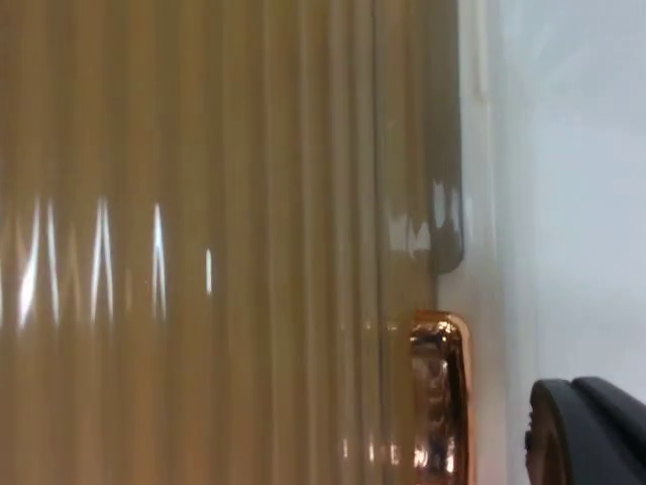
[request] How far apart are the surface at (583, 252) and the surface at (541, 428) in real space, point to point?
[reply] roughly 16.7 cm
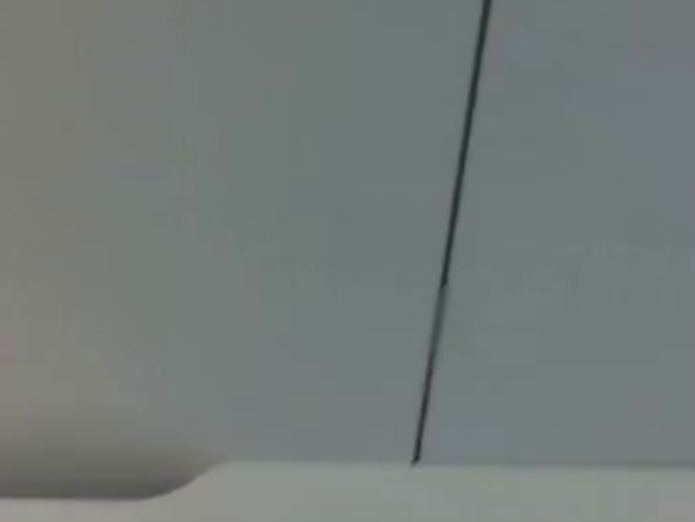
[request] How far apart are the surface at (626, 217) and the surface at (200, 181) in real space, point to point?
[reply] roughly 20.3 cm
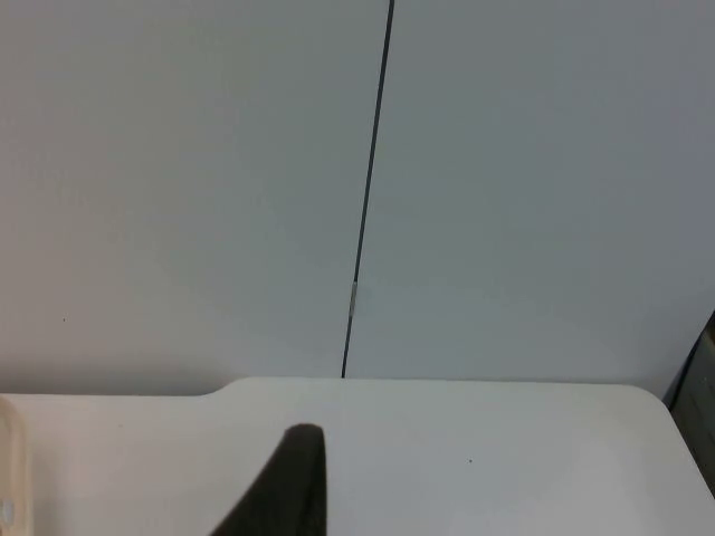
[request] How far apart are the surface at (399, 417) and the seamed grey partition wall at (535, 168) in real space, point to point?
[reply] roughly 30.2 cm
